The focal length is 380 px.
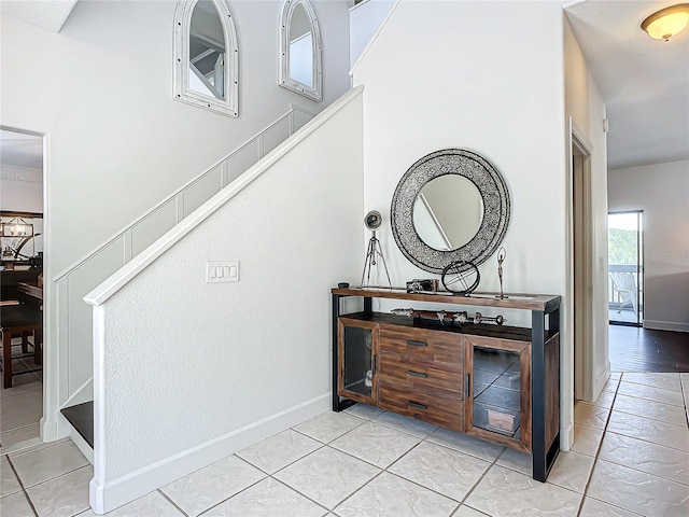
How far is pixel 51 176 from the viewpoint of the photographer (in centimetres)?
266

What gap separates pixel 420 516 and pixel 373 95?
300 cm

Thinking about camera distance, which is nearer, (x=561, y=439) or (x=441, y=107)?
(x=561, y=439)

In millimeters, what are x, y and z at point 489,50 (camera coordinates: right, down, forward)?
(991, -1426, 2633)

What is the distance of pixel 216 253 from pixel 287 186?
0.73 m

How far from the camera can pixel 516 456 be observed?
227cm

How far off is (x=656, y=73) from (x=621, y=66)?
0.40 m

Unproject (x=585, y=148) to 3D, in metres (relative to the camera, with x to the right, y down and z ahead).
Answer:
(1.84, -0.85, 2.95)

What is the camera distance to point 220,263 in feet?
7.48

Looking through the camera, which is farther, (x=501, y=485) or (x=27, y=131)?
(x=27, y=131)

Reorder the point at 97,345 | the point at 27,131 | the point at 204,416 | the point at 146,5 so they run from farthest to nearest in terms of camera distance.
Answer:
the point at 146,5, the point at 27,131, the point at 204,416, the point at 97,345

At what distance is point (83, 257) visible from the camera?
2.79m

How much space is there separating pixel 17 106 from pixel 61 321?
1.46 meters

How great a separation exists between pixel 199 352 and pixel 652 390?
148 inches

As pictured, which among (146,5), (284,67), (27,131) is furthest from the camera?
(284,67)

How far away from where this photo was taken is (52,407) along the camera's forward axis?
2.61 metres

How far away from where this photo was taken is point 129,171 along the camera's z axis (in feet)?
10.1

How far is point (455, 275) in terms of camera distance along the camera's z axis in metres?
2.79

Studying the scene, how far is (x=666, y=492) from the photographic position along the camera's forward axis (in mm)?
1896

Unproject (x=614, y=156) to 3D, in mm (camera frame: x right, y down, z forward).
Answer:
(4031, -1521, 5750)

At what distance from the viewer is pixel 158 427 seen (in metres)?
2.01

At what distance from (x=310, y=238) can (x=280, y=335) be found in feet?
2.41

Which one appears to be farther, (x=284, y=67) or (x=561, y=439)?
(x=284, y=67)
